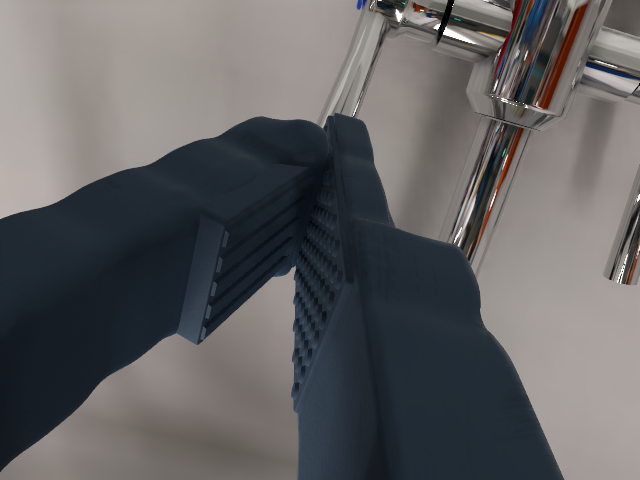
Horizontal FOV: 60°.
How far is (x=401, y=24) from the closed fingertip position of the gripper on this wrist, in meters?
0.099

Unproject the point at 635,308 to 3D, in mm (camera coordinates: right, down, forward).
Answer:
(180, 39, 315)

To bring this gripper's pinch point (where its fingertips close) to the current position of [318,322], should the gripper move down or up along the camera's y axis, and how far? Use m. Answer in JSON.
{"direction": "down", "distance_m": 0.032}

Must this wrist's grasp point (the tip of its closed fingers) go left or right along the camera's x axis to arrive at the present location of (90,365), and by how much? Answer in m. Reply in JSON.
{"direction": "left", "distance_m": 0.030}

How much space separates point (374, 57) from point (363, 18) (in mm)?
17

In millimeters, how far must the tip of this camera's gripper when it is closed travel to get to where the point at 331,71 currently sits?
149

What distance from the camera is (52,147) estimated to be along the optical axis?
11.31 inches

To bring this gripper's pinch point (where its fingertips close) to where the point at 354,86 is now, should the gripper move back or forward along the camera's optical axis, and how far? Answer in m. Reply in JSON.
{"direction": "forward", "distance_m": 0.058}

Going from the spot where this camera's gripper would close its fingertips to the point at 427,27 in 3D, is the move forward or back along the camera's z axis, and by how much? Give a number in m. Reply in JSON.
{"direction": "forward", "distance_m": 0.070}

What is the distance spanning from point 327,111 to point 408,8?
5.2 centimetres

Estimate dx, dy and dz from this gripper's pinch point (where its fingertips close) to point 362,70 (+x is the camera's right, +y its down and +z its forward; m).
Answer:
(0.019, -0.044, 0.060)

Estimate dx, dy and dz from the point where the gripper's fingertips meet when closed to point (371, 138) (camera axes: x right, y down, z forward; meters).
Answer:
(0.030, -0.034, 0.143)

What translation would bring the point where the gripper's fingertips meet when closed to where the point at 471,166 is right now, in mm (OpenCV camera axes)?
(67, -12, 89)

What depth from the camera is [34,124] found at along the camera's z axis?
11.17 inches

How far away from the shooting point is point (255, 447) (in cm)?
34.1

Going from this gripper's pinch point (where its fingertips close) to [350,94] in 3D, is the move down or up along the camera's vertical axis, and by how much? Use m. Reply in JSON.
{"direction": "up", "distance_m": 0.034}

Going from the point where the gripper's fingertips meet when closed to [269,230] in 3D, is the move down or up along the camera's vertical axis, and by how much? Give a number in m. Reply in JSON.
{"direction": "down", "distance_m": 0.017}

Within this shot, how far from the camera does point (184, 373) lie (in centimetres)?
32.6

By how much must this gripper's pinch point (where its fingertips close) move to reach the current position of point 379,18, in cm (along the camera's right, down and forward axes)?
(2.6, -6.5, 6.5)
